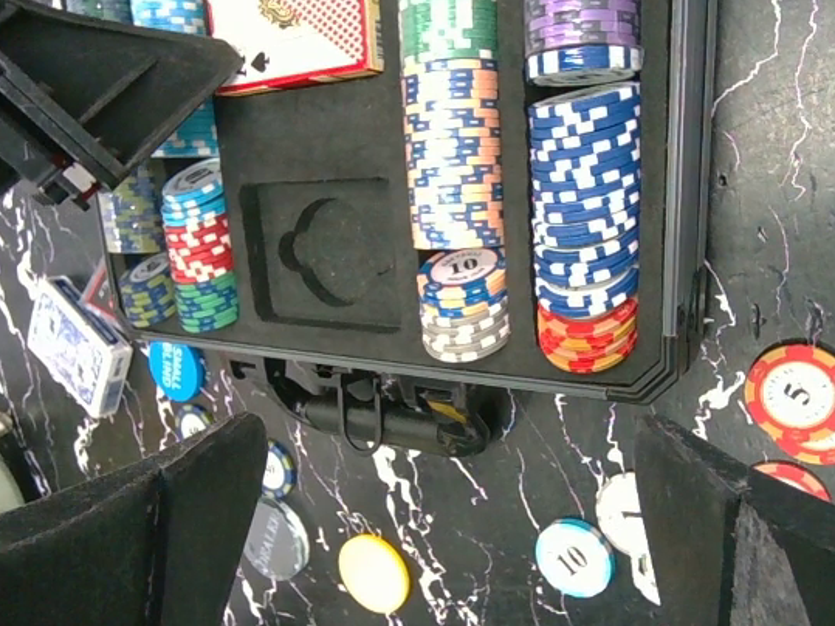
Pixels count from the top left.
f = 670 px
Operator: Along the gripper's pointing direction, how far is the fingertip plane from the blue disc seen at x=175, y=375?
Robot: I'd say 20.1 centimetres.
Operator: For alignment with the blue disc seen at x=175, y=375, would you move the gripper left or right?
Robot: Left, as far as I can tell.
